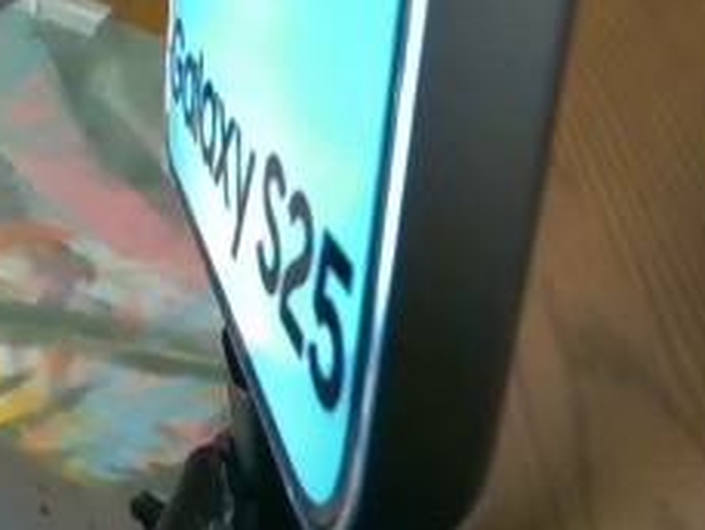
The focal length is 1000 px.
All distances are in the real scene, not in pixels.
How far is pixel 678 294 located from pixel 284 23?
40.2 centimetres

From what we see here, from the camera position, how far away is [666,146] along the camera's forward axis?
0.458 m

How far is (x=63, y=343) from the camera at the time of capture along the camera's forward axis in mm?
1242

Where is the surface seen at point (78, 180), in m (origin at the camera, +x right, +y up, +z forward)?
(-0.290, 0.089, 1.032)

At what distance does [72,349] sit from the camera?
4.105ft

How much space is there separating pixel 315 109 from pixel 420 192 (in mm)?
12

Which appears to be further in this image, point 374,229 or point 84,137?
point 84,137

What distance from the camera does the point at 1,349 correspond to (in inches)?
48.02

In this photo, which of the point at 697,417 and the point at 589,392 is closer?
the point at 697,417

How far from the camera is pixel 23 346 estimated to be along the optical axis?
122.9 centimetres

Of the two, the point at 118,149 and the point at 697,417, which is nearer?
the point at 697,417

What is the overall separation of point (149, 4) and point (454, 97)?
0.887 m

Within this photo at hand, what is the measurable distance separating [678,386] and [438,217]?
40.6 centimetres

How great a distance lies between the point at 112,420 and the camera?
139.2cm

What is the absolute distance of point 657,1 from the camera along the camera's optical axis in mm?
479

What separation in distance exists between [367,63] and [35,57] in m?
0.921

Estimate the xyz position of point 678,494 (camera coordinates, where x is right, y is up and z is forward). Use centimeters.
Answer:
(12.6, -8.8, 41.8)

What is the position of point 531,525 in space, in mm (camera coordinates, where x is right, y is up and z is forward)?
(78, -115, 476)

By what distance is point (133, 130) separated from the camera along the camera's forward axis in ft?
3.272

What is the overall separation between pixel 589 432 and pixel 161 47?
2.016ft

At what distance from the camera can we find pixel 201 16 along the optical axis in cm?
8.4

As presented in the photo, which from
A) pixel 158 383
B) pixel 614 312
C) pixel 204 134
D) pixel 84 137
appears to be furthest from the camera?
pixel 158 383

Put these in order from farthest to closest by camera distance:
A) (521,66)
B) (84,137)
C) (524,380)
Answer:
1. (84,137)
2. (524,380)
3. (521,66)
